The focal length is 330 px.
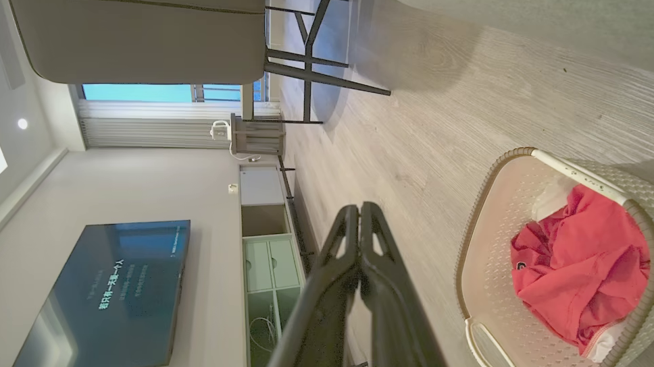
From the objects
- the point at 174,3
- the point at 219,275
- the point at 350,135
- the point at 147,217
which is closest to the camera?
the point at 174,3

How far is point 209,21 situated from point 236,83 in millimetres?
195

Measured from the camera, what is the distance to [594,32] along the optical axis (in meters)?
0.15

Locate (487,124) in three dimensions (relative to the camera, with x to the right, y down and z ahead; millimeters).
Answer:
(315, -116, 617)

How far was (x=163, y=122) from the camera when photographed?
3513 millimetres

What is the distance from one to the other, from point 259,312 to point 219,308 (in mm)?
306

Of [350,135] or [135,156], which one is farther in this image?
[135,156]

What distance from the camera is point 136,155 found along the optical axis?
3.49 meters

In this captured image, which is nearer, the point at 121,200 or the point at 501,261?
the point at 501,261

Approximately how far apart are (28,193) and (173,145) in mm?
1241

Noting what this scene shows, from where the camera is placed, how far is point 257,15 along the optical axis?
0.87m

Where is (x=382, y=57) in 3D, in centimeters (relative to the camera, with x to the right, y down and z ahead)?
(18.8, -42.6, 107.5)

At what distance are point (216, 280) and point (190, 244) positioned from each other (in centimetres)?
40.7

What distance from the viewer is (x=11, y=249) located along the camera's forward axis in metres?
2.35

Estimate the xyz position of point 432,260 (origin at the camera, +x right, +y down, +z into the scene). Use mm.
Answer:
(274, 198, 852)

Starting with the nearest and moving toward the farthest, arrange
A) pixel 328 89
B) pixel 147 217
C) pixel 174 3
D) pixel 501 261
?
pixel 501 261, pixel 174 3, pixel 328 89, pixel 147 217

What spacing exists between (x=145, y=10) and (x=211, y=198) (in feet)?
7.69

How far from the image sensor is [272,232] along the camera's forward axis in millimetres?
2528

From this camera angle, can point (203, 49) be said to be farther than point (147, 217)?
No

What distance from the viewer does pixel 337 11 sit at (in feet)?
5.00

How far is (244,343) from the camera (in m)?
1.89

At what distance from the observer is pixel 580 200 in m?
0.38

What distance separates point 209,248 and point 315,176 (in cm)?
98.7
